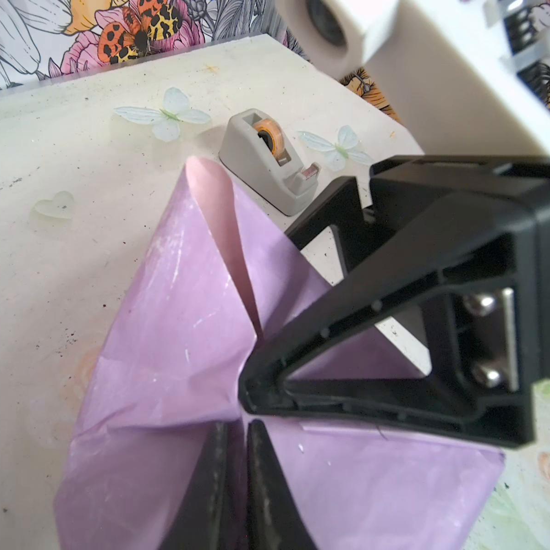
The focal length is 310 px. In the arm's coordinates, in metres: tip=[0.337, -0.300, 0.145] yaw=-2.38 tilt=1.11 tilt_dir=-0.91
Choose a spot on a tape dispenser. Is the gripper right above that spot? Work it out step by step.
Tape dispenser: at (267, 162)
Going straight down, the gripper lands at: (196, 479)
Error right in the image ~ 0.054 m
Error up in the image ~ 0.265 m
Image right, in the arm's axes = (cos(yaw), sin(yaw)) = (cos(-2.38), sin(-2.38)) = (-0.724, -0.690)
Image up, in the arm's axes = (-sin(yaw), cos(yaw)) = (0.690, -0.724)
Move = error right * image right + error up * image up = 0.054 * (-0.724, -0.690) + 0.265 * (0.690, -0.724) = (0.144, -0.229) m
Goal = tip + move = (0.337, -0.300) + (0.144, -0.229) = (0.481, -0.529) m
Distance to move = sqrt(0.144**2 + (-0.229)**2) = 0.271 m
Lined up (within 0.02 m)? 0.271 >= 0.02, so no
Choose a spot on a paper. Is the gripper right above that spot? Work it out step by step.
Paper: at (173, 333)
Going straight down, the gripper lands at: (196, 479)
Error right in the image ~ -0.023 m
Error up in the image ~ 0.030 m
Image right, in the arm's axes = (cos(yaw), sin(yaw)) = (cos(-2.38), sin(-2.38)) = (-0.724, -0.690)
Image up, in the arm's axes = (-sin(yaw), cos(yaw)) = (0.690, -0.724)
Move = error right * image right + error up * image up = -0.023 * (-0.724, -0.690) + 0.030 * (0.690, -0.724) = (0.037, -0.006) m
Goal = tip + move = (0.337, -0.300) + (0.037, -0.006) = (0.374, -0.306) m
Distance to move = sqrt(0.037**2 + (-0.006)**2) = 0.037 m
Lined up (within 0.02 m)? 0.037 >= 0.02, so no
